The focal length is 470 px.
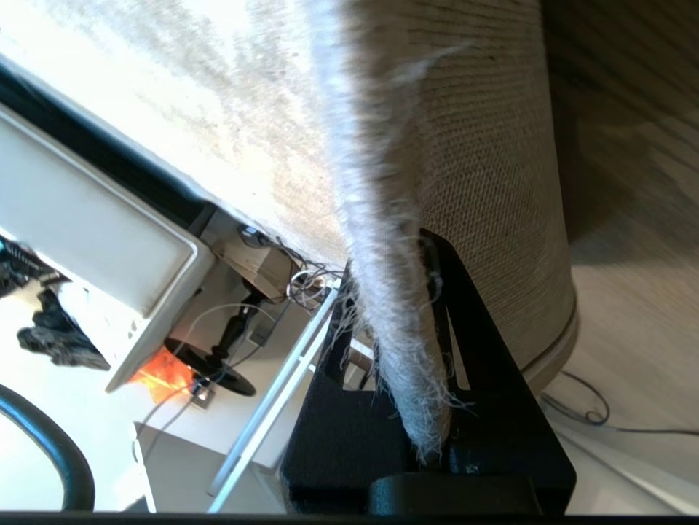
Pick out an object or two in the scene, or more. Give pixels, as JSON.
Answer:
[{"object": "woven tan backing", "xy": [492, 183]}]

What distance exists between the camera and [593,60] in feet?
0.737

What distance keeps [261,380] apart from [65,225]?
106.3cm

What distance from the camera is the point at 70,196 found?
54.20 inches

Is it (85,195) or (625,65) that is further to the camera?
(85,195)

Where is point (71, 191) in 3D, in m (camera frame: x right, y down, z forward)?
(-0.799, -0.204, 1.379)

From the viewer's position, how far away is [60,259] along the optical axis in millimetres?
1354

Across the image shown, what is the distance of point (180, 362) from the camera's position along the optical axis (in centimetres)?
194.7

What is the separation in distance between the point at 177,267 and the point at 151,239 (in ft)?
0.366

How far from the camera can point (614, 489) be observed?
2.116 meters

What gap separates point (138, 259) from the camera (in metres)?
1.411

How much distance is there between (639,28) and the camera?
0.197m

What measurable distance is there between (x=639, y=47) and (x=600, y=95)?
0.037 meters

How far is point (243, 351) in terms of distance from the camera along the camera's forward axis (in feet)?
6.759

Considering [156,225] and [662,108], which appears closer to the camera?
[662,108]

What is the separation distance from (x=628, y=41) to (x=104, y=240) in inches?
57.05

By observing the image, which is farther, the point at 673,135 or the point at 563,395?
the point at 563,395

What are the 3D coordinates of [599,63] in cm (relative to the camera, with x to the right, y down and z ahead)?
(12.0, -9.5, 22.4)
